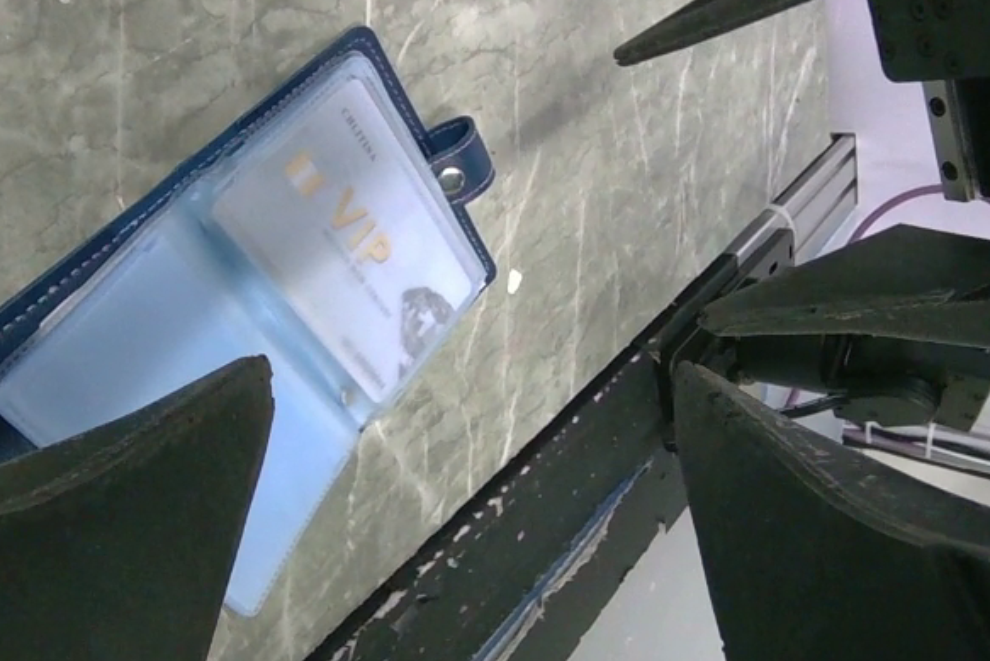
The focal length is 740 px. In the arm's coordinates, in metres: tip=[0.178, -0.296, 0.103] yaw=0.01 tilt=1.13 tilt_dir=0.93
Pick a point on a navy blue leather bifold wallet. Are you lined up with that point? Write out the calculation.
Navy blue leather bifold wallet: at (299, 254)
Going straight down, the gripper lands at: (248, 335)
Offset right in the picture ≈ 0.014 m
Offset up in the picture ≈ 0.022 m
Picture right, in the arm's axes = (cos(yaw), sin(yaw)) = (cos(0.01), sin(0.01)) = (1.000, 0.010)
Picture up, in the arm's axes = (-sin(yaw), cos(yaw)) = (-0.010, 1.000)
Move = offset right * picture right + offset up * picture up = 0.014 * (1.000, 0.010) + 0.022 * (-0.010, 1.000) = (0.014, 0.022) m
Goal = tip + move = (0.178, -0.296) + (0.014, 0.022) = (0.192, -0.274) m
Distance to move = sqrt(0.014^2 + 0.022^2) = 0.026 m
Lined up (within 0.02 m)? 0.026 >= 0.02, so no
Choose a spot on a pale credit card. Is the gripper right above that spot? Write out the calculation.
Pale credit card: at (330, 211)
Going straight down, the gripper lands at: (248, 335)
Offset right in the picture ≈ 0.023 m
Offset up in the picture ≈ 0.034 m
Picture right, in the arm's axes = (cos(yaw), sin(yaw)) = (cos(0.01), sin(0.01)) = (1.000, 0.010)
Picture up, in the arm's axes = (-sin(yaw), cos(yaw)) = (-0.010, 1.000)
Move = offset right * picture right + offset up * picture up = 0.023 * (1.000, 0.010) + 0.034 * (-0.010, 1.000) = (0.023, 0.034) m
Goal = tip + move = (0.178, -0.296) + (0.023, 0.034) = (0.201, -0.262) m
Distance to move = sqrt(0.023^2 + 0.034^2) = 0.041 m
Lined up (within 0.02 m)? 0.041 >= 0.02, so no
